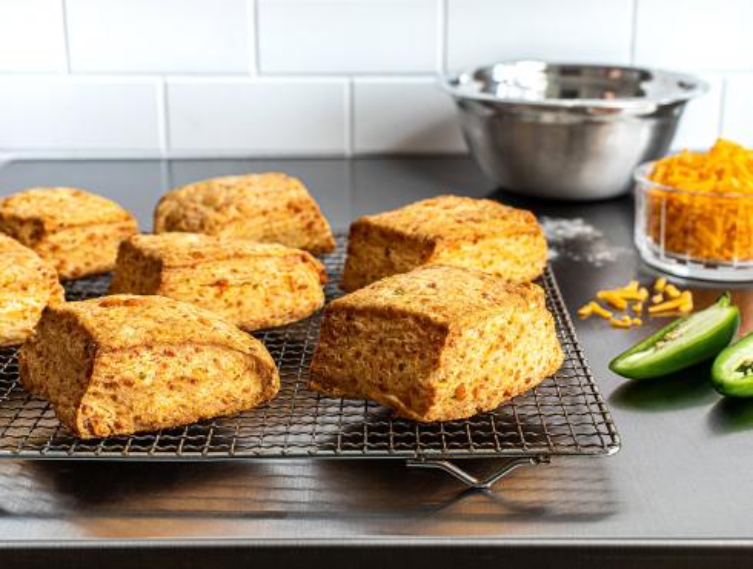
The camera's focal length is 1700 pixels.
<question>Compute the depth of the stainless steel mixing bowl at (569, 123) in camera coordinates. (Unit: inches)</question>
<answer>41.9</answer>
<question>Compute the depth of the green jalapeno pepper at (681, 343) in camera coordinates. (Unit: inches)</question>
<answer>32.8</answer>
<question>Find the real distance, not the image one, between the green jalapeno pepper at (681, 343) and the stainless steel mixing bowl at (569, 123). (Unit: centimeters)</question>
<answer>26.6</answer>
